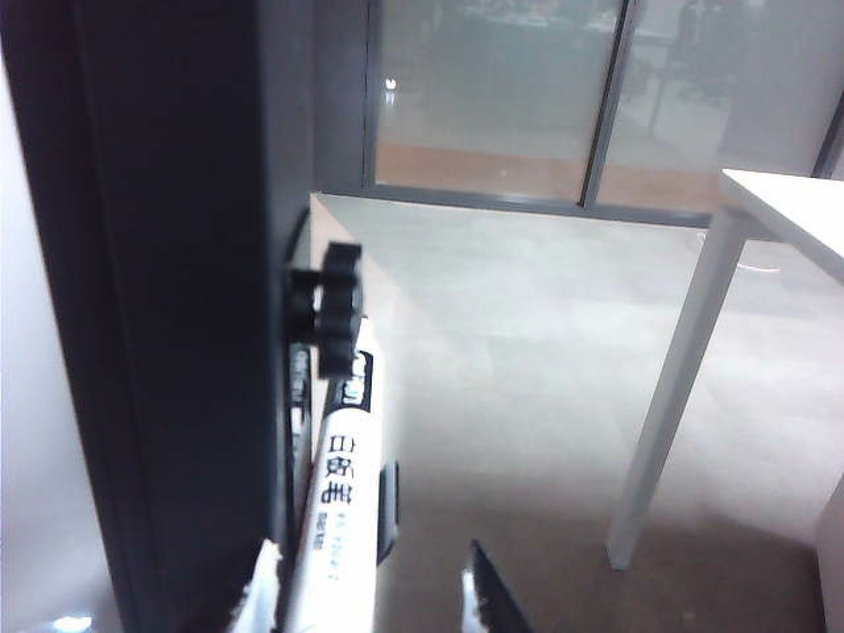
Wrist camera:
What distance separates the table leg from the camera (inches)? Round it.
31 in
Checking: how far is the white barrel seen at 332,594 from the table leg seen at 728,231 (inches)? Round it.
32 in
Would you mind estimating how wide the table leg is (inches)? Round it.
2 in
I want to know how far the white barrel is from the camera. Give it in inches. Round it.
4 in
